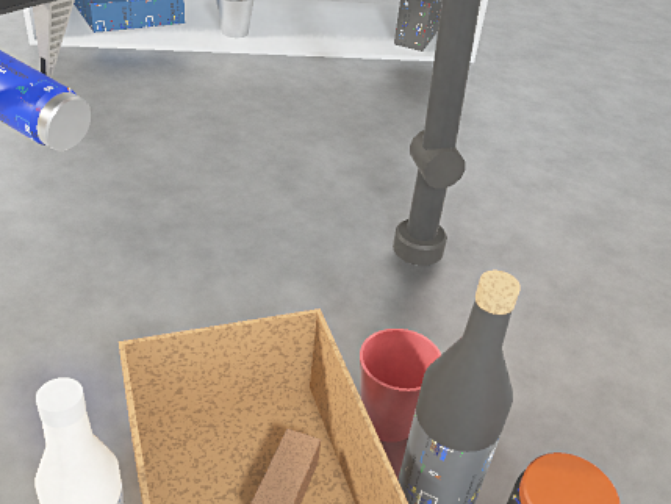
Operator: Report the depth value at the bottle seen at column 82, row 496. Reply in plain English.
Robot: The distance between the lens and the bottle seen at column 82, row 496 is 54.1 centimeters.
Operator: Report the depth value at the spot at pixel column 182, row 182. Reply in plain English.
Robot: The distance between the lens and the spot at pixel column 182, row 182 is 112.8 centimeters.
Operator: Report the depth value at the cup seen at column 399, row 370. Reply in plain English.
Robot: The distance between the lens and the cup seen at column 399, row 370 is 80.1 centimeters.
Operator: Report the depth value at the box seen at column 285, row 484. Reply in plain English.
Robot: The distance between the lens and the box seen at column 285, row 484 is 68.0 centimeters.
